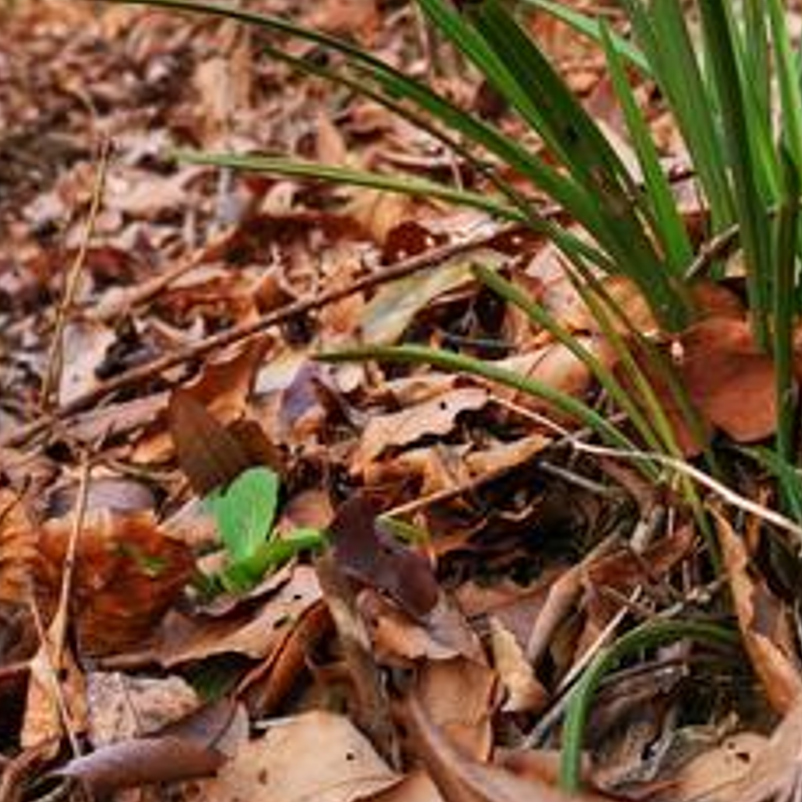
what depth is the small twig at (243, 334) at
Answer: Approximately 55.9 cm
